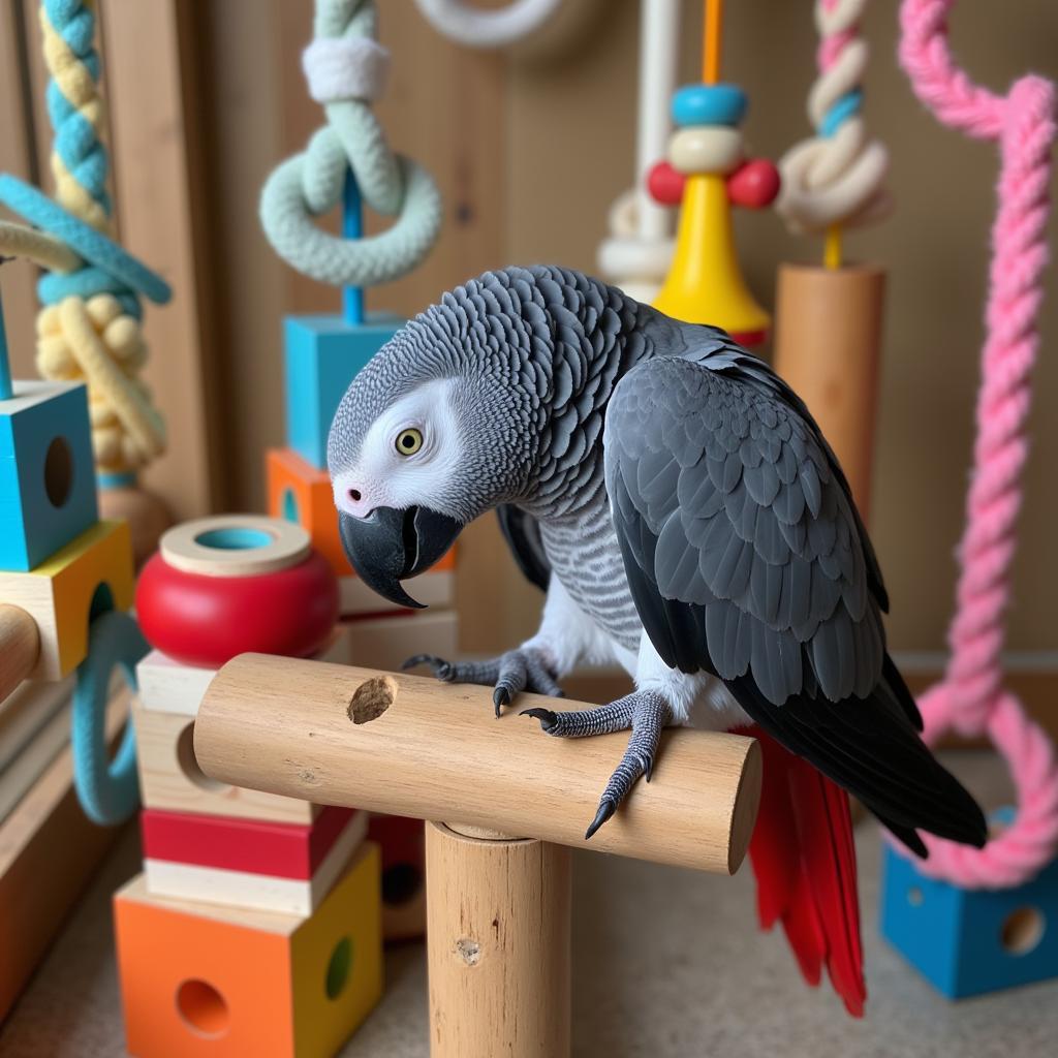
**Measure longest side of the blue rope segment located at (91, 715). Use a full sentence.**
The estimate for the length of the blue rope segment located at (91, 715) is 9.4 cm.

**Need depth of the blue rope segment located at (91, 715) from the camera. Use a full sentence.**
The depth at the blue rope segment located at (91, 715) is 71.9 cm.

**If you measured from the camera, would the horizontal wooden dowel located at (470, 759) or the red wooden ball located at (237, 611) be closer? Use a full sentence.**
Of the red wooden ball located at (237, 611) and the horizontal wooden dowel located at (470, 759), the one nearer the lens is the horizontal wooden dowel.

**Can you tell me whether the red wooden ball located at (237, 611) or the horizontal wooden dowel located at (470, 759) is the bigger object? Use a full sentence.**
When the red wooden ball located at (237, 611) is compared to the horizontal wooden dowel located at (470, 759), the one with the greater longest dimension is the horizontal wooden dowel.

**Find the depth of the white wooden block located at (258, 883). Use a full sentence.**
The distance from the camera to the white wooden block located at (258, 883) is 73.8 cm.

